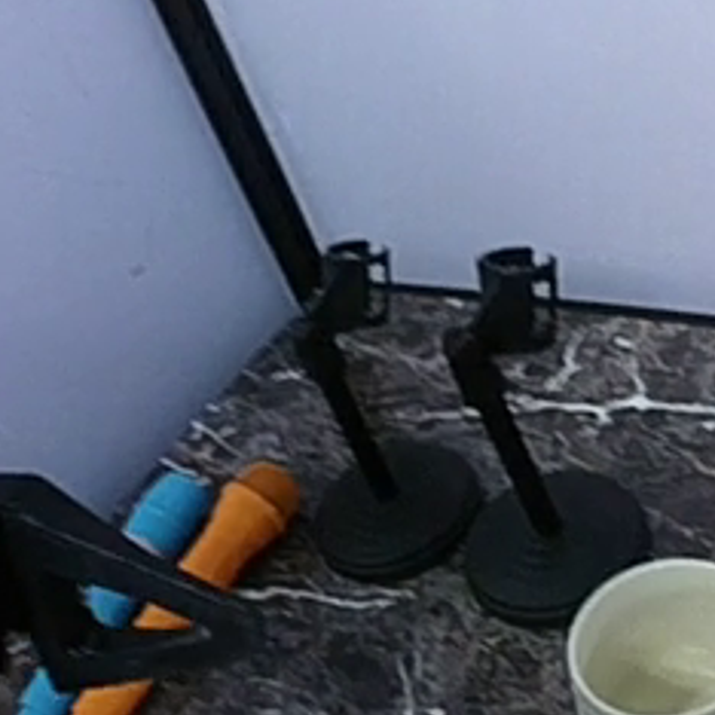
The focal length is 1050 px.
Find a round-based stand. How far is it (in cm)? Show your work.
Pixel: (530, 579)
Edges: (478, 601), (621, 486)
Size in pixels = sqrt((621 - 478)^2 + (601 - 486)^2) = 184 px
Physical size ≈ 11.0 cm
Distance = focal length * physical size / size in pixels = 1050 * 11.0 / 184 = 62.8 cm
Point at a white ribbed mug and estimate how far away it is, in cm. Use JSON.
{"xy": [673, 655], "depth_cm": 48.9}
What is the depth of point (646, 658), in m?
0.485
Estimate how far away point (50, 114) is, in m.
0.756
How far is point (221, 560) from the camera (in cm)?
66.7
